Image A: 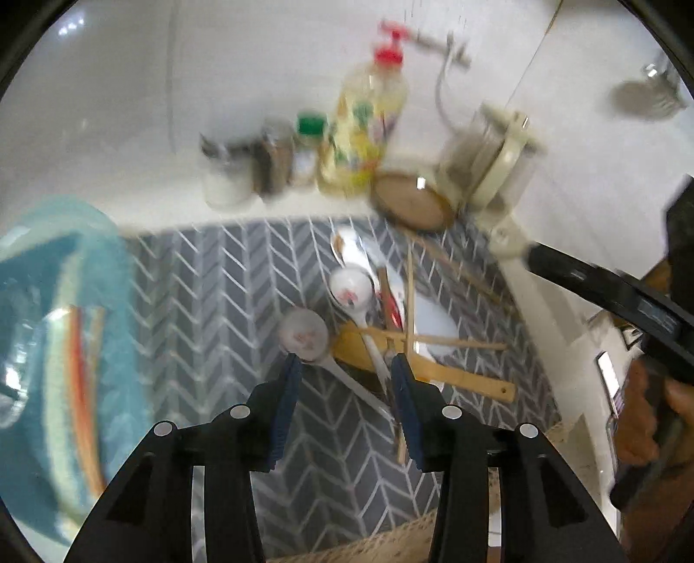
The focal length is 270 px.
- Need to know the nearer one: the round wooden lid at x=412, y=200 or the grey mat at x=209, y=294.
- The grey mat.
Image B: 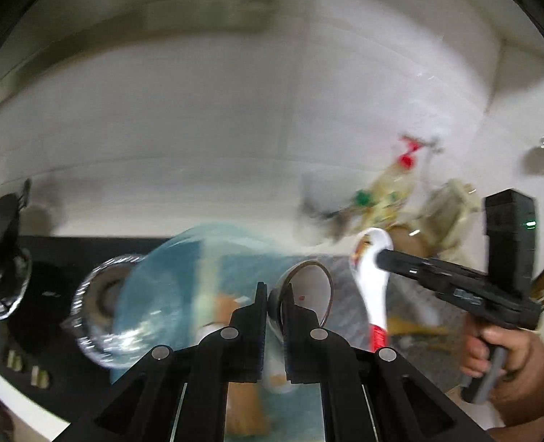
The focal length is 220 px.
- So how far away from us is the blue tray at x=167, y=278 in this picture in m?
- ~0.356 m.
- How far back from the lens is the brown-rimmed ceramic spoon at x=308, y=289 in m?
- ~0.147 m.
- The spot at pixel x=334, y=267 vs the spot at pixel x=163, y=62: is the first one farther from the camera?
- Yes.
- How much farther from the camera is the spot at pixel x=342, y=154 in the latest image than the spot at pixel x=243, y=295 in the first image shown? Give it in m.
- 0.201 m.
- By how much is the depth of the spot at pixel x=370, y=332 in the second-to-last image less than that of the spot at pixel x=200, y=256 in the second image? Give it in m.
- 0.141 m.
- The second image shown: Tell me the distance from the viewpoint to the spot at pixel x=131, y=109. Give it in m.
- ~0.324 m.
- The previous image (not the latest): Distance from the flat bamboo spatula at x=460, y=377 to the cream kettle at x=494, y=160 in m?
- ~0.284 m.
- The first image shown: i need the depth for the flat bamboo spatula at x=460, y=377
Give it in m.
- ~0.269 m.
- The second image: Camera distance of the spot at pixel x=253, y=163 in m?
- ~0.450 m.
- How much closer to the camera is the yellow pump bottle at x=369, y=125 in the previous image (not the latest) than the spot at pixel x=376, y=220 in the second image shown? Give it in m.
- 0.204 m.
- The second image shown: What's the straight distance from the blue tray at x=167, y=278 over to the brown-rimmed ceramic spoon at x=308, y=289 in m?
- ~0.302 m.
